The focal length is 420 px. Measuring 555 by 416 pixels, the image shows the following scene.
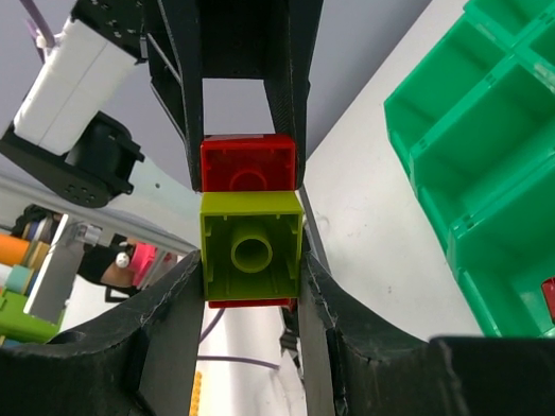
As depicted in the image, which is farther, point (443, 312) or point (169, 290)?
point (443, 312)

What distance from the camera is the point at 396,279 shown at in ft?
1.703

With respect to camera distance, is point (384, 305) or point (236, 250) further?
point (384, 305)

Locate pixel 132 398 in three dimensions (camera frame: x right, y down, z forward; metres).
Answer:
(-0.024, 0.031, 0.068)

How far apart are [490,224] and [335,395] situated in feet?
1.106

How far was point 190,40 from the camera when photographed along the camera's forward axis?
0.474 feet

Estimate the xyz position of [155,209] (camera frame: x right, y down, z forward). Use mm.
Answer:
(-151, 2, 510)

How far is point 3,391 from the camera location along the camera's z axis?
0.131 feet

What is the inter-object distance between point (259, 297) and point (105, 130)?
391 millimetres

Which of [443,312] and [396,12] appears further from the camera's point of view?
[396,12]

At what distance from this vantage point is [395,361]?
0.141ft

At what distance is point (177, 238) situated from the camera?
906 mm

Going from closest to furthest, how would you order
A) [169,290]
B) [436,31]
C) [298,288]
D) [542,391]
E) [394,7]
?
[542,391] → [169,290] → [298,288] → [436,31] → [394,7]

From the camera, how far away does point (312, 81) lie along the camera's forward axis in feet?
2.613

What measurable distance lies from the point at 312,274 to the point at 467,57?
489mm

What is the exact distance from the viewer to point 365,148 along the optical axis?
693 millimetres

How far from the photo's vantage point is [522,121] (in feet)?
1.405

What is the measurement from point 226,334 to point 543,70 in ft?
2.371

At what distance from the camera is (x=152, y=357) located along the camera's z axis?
0.254ft

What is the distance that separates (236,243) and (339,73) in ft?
2.384

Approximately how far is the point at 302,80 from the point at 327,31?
65.3 cm

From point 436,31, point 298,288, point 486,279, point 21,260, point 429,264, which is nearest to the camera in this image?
point 298,288

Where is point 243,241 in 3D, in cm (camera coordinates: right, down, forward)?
(-1.1, 1.1, 13.9)
